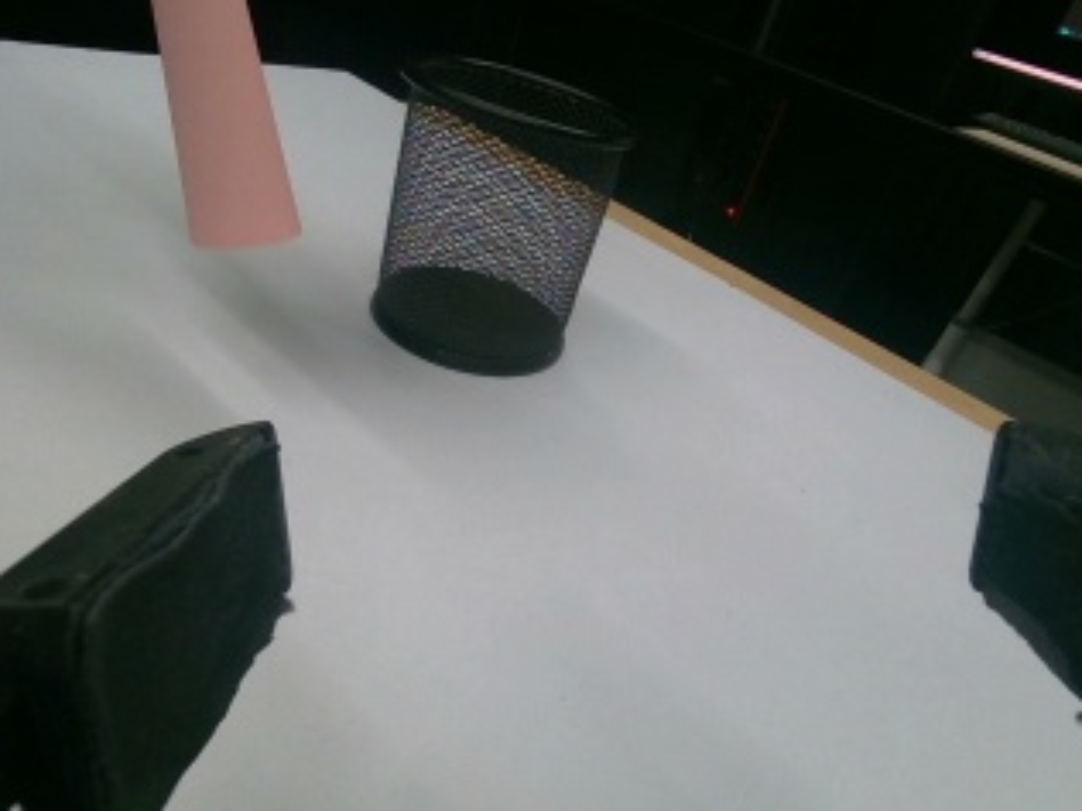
the cup at (x=515, y=145) width (real): 7.6 cm
camera depth of the pink handle: 20.0 cm
longest side of the cup at (x=515, y=145): 12.7 cm
